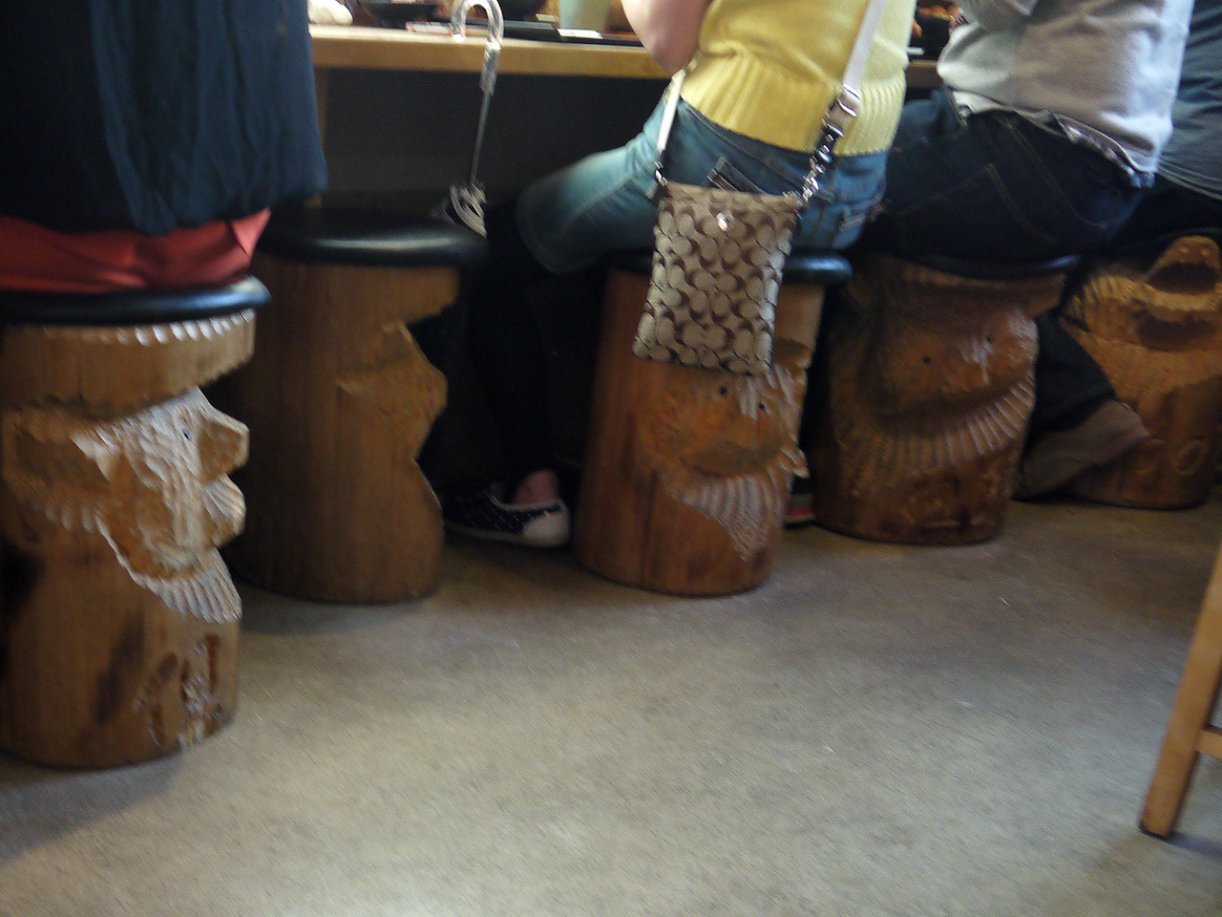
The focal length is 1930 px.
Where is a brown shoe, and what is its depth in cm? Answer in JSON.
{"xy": [1078, 449], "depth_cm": 313.1}
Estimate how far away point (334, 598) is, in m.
2.535
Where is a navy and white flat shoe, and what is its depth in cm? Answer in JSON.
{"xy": [507, 519], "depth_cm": 276.6}
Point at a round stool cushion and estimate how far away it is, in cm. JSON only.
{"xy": [790, 274], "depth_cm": 258.2}
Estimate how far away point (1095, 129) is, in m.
2.704
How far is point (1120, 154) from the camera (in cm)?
272.9
